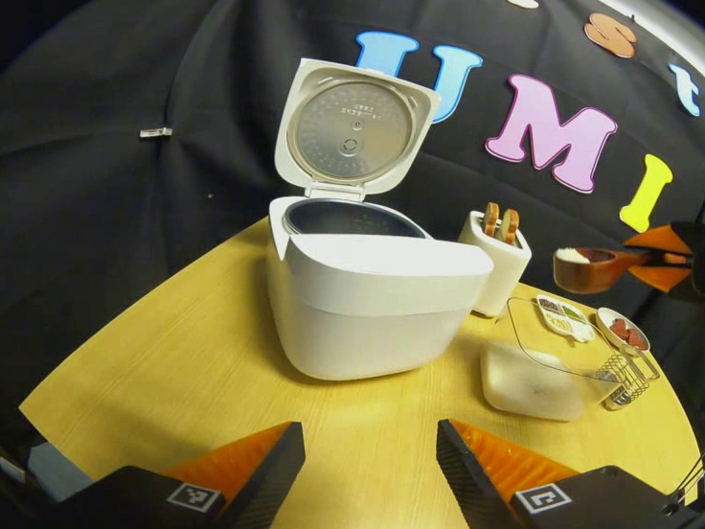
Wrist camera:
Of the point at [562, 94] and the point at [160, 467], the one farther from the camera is the point at [562, 94].
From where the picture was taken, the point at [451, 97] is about 0.650 metres away.
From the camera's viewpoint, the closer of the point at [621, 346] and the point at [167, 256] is the point at [621, 346].
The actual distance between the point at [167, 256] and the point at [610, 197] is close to 1.357 metres.
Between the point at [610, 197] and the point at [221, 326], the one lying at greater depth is the point at [610, 197].
